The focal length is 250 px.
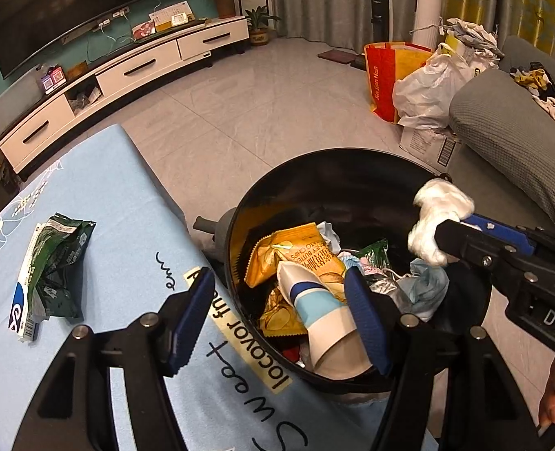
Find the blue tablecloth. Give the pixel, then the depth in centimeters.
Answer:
(134,206), 22.8 centimeters

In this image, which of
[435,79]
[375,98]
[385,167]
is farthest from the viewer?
[375,98]

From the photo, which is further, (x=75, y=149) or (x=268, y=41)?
(x=268, y=41)

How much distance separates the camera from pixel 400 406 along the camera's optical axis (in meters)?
0.043

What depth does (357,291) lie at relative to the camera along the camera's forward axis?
10.0cm

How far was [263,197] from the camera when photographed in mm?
230

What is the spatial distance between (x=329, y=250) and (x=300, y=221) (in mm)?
53

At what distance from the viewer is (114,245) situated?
20.2 centimetres

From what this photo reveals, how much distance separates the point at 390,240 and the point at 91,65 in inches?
75.00

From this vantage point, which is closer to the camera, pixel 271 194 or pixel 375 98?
pixel 271 194

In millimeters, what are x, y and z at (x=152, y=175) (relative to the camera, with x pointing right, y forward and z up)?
(-156, 280, 60)

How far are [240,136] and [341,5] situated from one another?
156.5 cm

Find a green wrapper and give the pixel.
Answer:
[61, 268]

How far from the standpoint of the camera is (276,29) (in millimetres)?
1909

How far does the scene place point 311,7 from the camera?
156.3 centimetres

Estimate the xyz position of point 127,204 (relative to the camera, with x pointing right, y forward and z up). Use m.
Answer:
(-0.158, 0.231, 0.020)

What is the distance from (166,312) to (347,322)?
10.5 centimetres

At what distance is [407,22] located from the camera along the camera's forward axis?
1.111m

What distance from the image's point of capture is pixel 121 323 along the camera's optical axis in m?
0.160
